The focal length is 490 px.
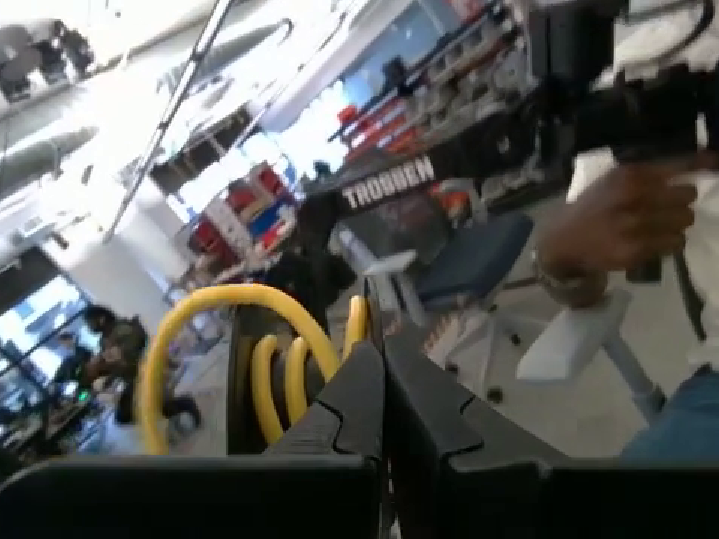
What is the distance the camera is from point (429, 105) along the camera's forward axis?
124.02 inches

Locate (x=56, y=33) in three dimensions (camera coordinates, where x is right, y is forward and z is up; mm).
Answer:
(-2092, 3248, 1627)

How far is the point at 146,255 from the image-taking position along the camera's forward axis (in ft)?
16.510

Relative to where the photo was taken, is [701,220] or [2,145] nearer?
[701,220]

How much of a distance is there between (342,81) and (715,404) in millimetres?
4977

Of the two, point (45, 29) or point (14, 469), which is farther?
point (45, 29)

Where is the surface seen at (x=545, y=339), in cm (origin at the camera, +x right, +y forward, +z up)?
(29.2, 77.0, -10.9)

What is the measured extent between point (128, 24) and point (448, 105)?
8.634ft

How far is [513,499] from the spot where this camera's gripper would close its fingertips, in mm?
67

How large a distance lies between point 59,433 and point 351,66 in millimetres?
4158

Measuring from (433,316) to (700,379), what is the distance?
50.10 inches

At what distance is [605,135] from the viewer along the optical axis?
13.22 inches

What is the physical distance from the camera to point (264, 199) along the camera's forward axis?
17.427 ft

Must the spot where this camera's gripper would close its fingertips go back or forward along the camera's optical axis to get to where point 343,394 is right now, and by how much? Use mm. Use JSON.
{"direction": "back", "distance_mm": 35}

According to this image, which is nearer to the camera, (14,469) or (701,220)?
(14,469)

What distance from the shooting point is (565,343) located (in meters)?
0.734

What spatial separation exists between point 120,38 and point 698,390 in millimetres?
4437

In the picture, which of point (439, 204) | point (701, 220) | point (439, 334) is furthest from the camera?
point (439, 334)

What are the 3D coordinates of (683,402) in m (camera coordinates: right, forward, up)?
(0.424, 0.643, -0.174)

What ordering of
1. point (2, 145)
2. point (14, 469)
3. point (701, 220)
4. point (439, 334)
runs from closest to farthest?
point (14, 469), point (701, 220), point (439, 334), point (2, 145)

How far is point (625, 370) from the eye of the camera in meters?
0.811

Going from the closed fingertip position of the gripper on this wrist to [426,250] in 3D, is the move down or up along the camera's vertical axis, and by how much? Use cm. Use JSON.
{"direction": "up", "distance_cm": 10.0}

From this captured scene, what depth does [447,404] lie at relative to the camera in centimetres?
7.1

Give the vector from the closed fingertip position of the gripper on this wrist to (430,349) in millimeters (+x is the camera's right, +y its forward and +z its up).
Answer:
(361, 2428, -397)

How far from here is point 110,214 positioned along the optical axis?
4920mm

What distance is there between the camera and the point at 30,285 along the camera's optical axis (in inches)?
174.65

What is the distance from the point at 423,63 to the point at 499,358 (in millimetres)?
1958
